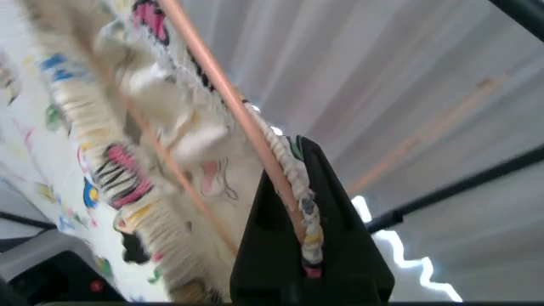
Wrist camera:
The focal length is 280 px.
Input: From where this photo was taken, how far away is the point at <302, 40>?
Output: From the lens, the point at <302, 40> is about 103.0 centimetres away.
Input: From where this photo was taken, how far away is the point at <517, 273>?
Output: From the lens, the point at <517, 273> is about 101.7 centimetres away.
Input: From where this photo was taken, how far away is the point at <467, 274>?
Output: From the lens, the point at <467, 274> is about 117.9 centimetres away.
